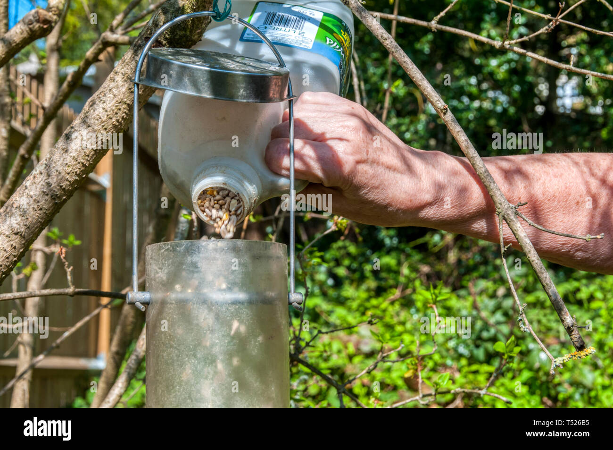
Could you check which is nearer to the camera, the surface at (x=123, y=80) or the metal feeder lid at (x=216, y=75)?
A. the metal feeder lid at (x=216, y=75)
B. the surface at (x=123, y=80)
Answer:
A
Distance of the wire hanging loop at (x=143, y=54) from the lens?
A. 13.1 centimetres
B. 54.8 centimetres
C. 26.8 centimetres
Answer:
B
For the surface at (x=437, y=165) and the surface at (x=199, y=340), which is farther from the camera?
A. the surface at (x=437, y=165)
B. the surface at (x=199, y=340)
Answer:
A
